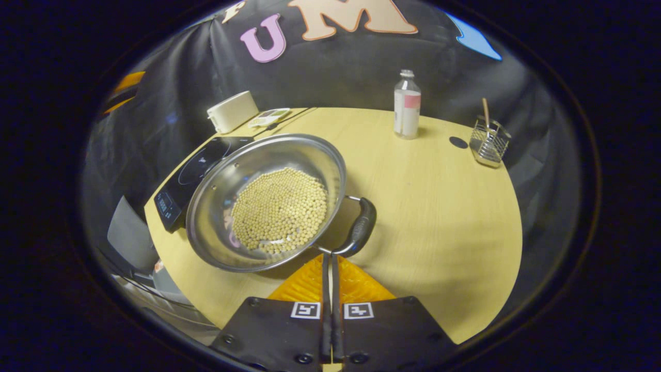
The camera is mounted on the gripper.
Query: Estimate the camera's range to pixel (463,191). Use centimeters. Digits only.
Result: 23.8
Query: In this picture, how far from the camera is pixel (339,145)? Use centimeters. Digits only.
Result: 38.9
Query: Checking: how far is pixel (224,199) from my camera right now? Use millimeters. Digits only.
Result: 260
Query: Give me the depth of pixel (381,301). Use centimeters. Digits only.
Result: 6.8
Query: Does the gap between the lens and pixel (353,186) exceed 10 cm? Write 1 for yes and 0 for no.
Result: 1
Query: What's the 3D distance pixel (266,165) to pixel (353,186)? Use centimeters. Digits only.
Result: 17.2
